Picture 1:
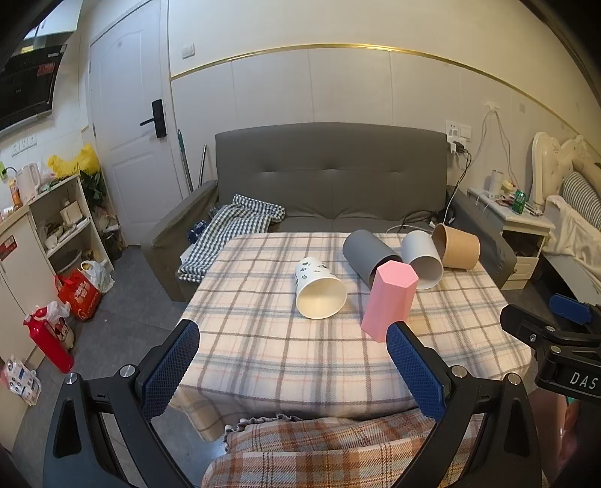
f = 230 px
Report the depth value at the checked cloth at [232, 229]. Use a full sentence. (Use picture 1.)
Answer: The distance from the camera to the checked cloth at [232, 229] is 915 mm.
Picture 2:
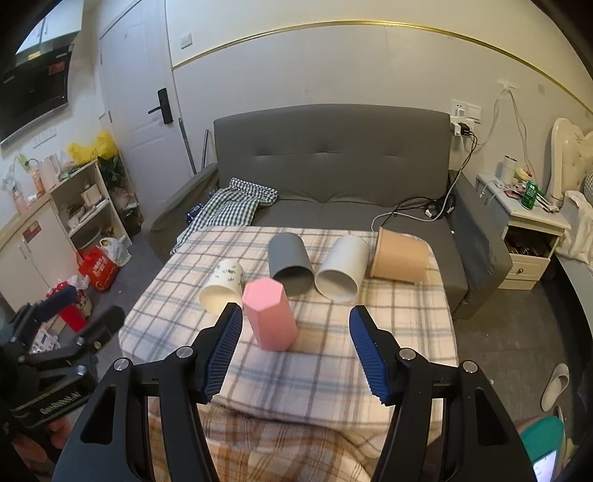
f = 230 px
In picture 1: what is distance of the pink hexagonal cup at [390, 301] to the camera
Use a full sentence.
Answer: The camera is separated from the pink hexagonal cup at [390, 301] by 248 mm.
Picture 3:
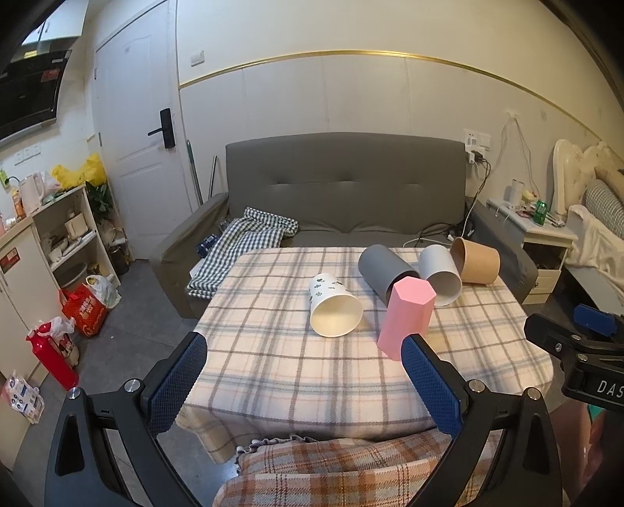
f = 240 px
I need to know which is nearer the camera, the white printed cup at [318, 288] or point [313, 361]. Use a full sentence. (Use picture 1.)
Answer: Out of the white printed cup at [318, 288] and point [313, 361], closest to the camera is point [313, 361].
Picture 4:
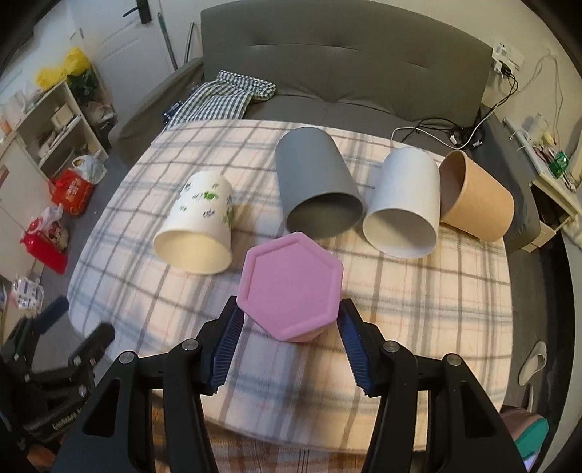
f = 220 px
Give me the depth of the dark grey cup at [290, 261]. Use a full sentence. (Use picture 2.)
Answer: Along the camera's viewing axis, the dark grey cup at [290, 261] is 347 mm out.
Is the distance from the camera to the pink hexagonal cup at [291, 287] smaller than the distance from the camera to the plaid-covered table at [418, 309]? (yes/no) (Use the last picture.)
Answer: Yes
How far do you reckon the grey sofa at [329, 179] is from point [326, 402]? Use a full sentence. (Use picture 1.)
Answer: As the crow flies, the grey sofa at [329, 179] to point [326, 402] is 957 mm.
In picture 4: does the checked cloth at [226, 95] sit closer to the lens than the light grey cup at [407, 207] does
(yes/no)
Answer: No
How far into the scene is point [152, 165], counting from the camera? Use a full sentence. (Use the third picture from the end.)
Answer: Along the camera's viewing axis, point [152, 165] is 1438 mm out.
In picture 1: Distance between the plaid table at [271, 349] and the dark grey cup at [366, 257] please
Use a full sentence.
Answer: The distance from the plaid table at [271, 349] to the dark grey cup at [366, 257] is 201 mm.
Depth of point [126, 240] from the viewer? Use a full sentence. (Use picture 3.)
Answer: The picture puts point [126, 240] at a depth of 1615 mm.
